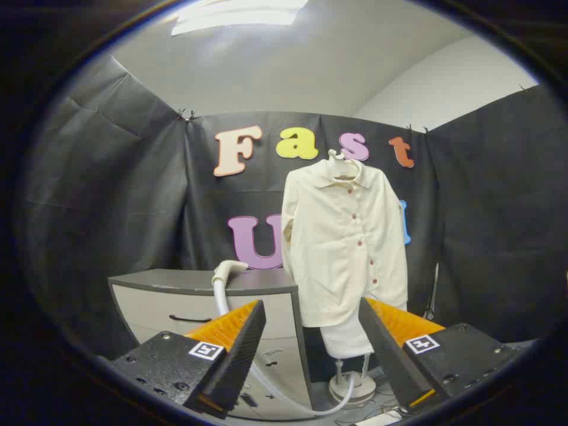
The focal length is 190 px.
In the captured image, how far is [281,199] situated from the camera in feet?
3.198

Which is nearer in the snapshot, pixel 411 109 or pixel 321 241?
pixel 321 241

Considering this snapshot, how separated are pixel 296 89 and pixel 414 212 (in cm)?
194.7

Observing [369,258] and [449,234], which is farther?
[449,234]

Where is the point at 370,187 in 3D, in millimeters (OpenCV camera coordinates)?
(308, -110, 646)

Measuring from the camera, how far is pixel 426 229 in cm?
98.3

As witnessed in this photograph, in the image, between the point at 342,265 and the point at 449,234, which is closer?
the point at 342,265

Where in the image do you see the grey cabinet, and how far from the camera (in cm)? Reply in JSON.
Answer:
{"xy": [190, 283], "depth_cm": 42.6}

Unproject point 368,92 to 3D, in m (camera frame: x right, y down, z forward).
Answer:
(0.944, -1.712, 1.738)

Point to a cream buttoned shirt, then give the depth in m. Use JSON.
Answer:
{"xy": [345, 243], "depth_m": 0.564}

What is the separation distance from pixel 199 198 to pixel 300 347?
84.6 centimetres

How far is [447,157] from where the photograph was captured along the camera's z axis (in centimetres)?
92.5

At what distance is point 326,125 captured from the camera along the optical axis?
43.58 inches

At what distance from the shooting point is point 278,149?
1024mm

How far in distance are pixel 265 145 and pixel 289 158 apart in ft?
0.532

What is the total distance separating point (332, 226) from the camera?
1.898 ft

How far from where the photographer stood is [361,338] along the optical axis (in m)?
0.468

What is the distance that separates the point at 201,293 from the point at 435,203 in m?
1.392

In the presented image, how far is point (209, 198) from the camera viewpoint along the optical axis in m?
0.934
